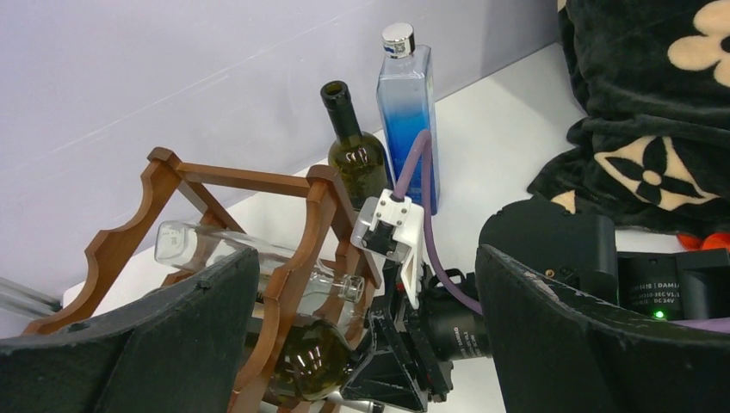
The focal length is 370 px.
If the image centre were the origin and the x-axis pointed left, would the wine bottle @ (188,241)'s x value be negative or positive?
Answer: positive
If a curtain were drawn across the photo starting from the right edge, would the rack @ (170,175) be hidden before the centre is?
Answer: no
